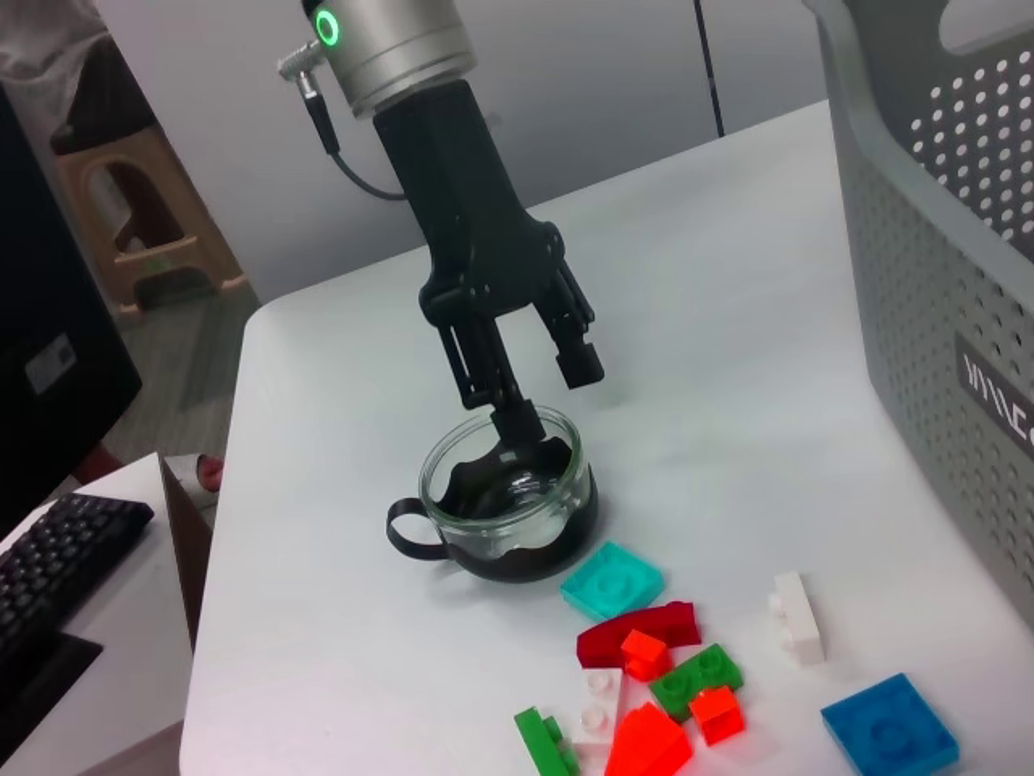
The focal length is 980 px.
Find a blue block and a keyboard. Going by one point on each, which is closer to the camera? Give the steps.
Blue block: at (616, 582), depth ~ 40.5 cm
Keyboard: at (58, 561), depth ~ 85.1 cm
Compare the depths: 40.5 < 85.1
Closer to the camera: blue block
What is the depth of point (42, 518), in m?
0.925
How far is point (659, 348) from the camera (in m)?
0.532
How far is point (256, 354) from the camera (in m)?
0.669
